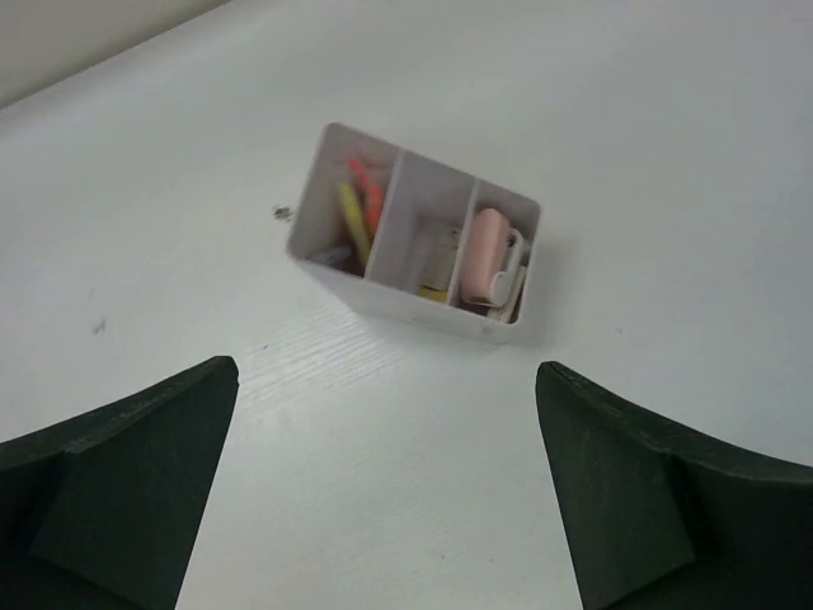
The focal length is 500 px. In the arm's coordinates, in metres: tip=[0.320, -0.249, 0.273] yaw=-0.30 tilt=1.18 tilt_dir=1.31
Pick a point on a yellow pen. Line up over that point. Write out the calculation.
Yellow pen: pixel (351, 209)
Where the gripper would land: (425, 426)
Offset right in the image ≈ -0.045 m
Offset up in the image ≈ 0.141 m
Image right, in the arm's axes = (cos(yaw), sin(yaw)) = (cos(-0.30), sin(-0.30)) = (0.955, -0.296)
Image up, in the arm's axes = (-sin(yaw), cos(yaw)) = (0.296, 0.955)
Move = offset right × image right + offset up × image up = -0.045 × (0.955, -0.296) + 0.141 × (0.296, 0.955) = (-0.001, 0.148) m
New position = tip + move = (0.320, -0.249) + (-0.001, 0.148) = (0.319, -0.101) m
Length of the move = √((-0.001)² + 0.148²) = 0.148 m
Lined up before moving (within 0.02 m)? 0.148 ≥ 0.02, so no
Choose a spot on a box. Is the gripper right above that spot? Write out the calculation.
Box: pixel (430, 196)
Where the gripper would land: (425, 426)
Offset right in the image ≈ 0.008 m
Offset up in the image ≈ 0.166 m
Image right, in the arm's axes = (cos(yaw), sin(yaw)) = (cos(-0.30), sin(-0.30)) = (0.955, -0.296)
Image up, in the arm's axes = (-sin(yaw), cos(yaw)) = (0.296, 0.955)
Move = offset right × image right + offset up × image up = 0.008 × (0.955, -0.296) + 0.166 × (0.296, 0.955) = (0.057, 0.156) m
New position = tip + move = (0.320, -0.249) + (0.057, 0.156) = (0.377, -0.093) m
Length of the move = √(0.057² + 0.156²) = 0.166 m
Lined up (within 0.02 m)? 0.166 ≥ 0.02, so no
